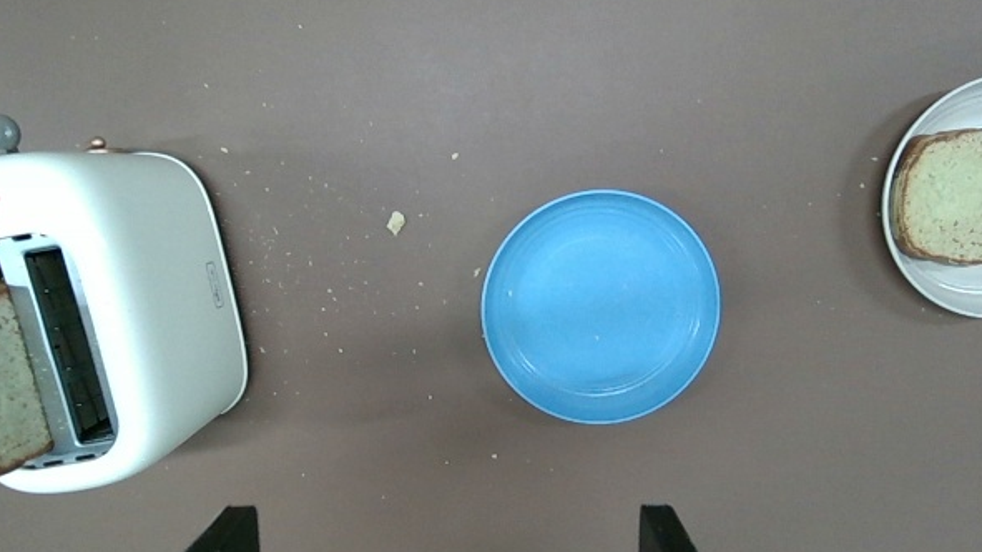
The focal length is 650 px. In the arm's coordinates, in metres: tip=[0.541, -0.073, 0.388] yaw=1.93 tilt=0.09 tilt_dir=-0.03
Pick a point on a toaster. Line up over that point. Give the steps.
Toaster: pixel (100, 238)
Where the gripper would land: (496, 269)
Gap right in the picture ≈ -0.240 m
Gap up in the picture ≈ 0.047 m
Picture right, in the arm's axes = (cos(yaw), sin(yaw)) = (cos(1.93), sin(1.93)) = (-0.352, 0.936)
Picture up, in the arm's axes = (-sin(yaw), cos(yaw)) = (-0.936, -0.352)
Move = gap right * picture right + gap up * picture up = -0.240 * (-0.352, 0.936) + 0.047 * (-0.936, -0.352) = (0.040, -0.241) m
New position = tip + move = (0.541, -0.073) + (0.040, -0.241) = (0.581, -0.314) m
Distance to move = sqrt(0.040^2 + (-0.241)^2) = 0.244 m
Lined up before the move (within 0.02 m)? 0.244 >= 0.02, so no
